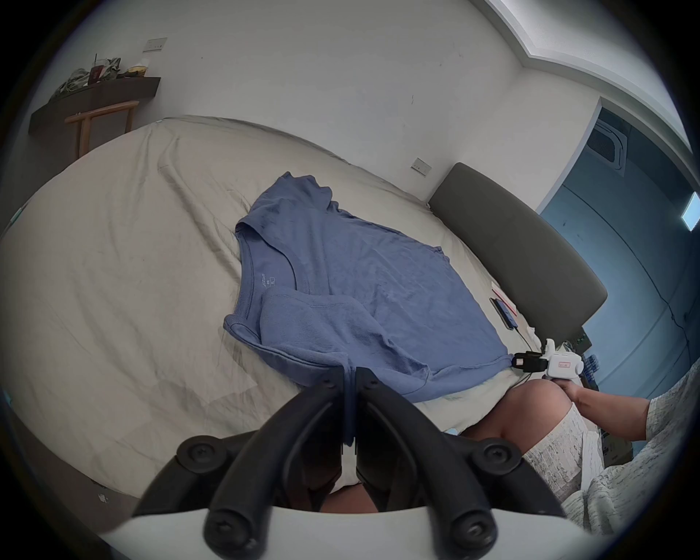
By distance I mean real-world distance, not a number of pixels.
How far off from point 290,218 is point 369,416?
38.4 centimetres

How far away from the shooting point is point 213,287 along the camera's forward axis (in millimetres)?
213

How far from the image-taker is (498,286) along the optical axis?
100.7 cm

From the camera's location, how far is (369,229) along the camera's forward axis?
1.832 feet

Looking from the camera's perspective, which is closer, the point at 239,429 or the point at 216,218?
the point at 239,429

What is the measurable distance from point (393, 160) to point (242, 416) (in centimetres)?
163.3

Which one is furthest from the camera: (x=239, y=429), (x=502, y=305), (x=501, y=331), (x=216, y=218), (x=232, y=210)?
(x=502, y=305)

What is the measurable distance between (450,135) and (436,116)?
0.687 feet

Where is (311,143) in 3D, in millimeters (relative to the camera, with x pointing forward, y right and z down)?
(1129, -249, -884)

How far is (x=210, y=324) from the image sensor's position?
0.18 metres

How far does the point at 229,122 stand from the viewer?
83.1 cm

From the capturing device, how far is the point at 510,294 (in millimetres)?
954

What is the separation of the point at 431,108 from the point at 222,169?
1470 mm

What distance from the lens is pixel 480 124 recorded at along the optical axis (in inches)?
46.31

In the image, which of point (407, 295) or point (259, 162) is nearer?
point (407, 295)

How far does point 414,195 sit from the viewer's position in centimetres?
161.6

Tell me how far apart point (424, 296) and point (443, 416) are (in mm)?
268

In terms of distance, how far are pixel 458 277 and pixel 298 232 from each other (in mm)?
572

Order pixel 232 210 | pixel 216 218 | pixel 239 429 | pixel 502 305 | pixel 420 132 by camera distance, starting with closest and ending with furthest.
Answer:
pixel 239 429
pixel 216 218
pixel 232 210
pixel 502 305
pixel 420 132

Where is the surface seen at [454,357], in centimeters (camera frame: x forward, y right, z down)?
(35.0, 20.1, 14.9)

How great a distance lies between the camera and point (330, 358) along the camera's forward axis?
0.396 feet

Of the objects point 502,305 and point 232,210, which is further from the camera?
point 502,305

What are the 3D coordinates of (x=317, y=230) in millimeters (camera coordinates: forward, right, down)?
(405, -66, -101)
